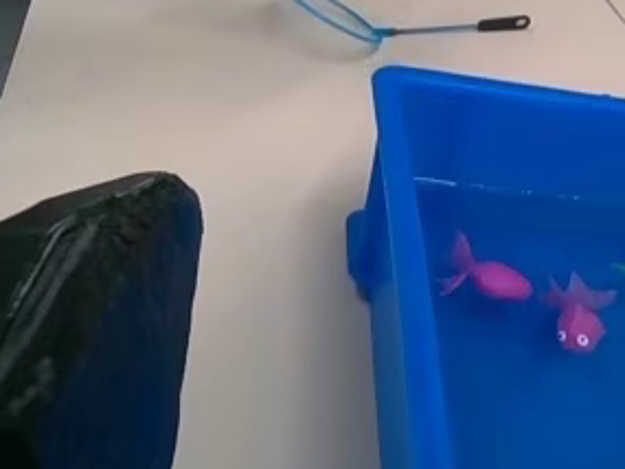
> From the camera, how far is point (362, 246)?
about 34.0 centimeters
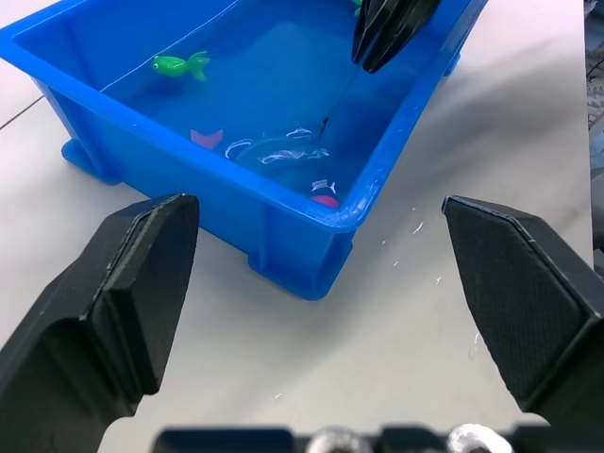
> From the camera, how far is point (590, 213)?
about 26.9 centimeters
